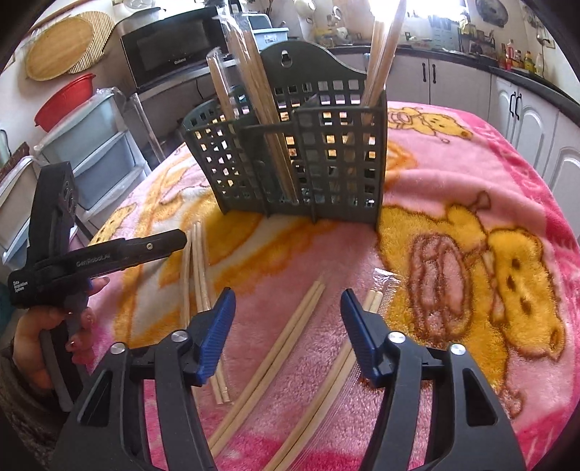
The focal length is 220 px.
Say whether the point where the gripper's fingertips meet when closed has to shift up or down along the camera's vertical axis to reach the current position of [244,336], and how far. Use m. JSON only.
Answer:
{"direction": "down", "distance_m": 0.034}

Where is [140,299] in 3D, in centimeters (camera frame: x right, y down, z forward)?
(-15.5, 6.5, 19.0)

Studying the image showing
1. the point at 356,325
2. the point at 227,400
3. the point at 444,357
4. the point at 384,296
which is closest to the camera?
the point at 444,357

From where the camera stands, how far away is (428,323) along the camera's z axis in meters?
0.12

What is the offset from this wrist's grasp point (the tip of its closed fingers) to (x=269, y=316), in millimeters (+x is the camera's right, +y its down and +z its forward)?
(-15, 20, 25)

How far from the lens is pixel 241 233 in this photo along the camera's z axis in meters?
0.22

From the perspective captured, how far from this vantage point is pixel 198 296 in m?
0.17

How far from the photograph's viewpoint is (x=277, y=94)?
0.20 meters

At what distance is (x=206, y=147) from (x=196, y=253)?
0.346ft

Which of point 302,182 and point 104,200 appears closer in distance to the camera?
point 302,182

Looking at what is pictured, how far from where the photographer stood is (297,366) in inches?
4.89

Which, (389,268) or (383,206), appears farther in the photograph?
(383,206)

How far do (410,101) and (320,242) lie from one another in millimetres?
1433

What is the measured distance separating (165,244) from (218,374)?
12.4 centimetres

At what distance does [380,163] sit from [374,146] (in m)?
0.01

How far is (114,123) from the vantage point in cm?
53.8

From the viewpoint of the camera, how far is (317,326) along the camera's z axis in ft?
0.46

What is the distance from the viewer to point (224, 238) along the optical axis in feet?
0.73

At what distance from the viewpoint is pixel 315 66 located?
0.521 ft

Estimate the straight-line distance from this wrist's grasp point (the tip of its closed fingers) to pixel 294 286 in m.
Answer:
0.04

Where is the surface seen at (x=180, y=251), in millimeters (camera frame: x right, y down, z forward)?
(-118, 15, 225)

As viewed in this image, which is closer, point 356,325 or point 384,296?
point 356,325

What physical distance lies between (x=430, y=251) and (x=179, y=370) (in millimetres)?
186

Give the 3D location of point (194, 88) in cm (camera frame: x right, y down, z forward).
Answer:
(-55.9, -89.8, 102.8)

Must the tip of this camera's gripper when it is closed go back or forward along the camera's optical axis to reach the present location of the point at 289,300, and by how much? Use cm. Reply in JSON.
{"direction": "forward", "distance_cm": 3.0}

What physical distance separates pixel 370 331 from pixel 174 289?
0.18 meters

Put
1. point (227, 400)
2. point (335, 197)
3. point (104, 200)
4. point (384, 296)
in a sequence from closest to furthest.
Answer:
point (227, 400), point (384, 296), point (335, 197), point (104, 200)
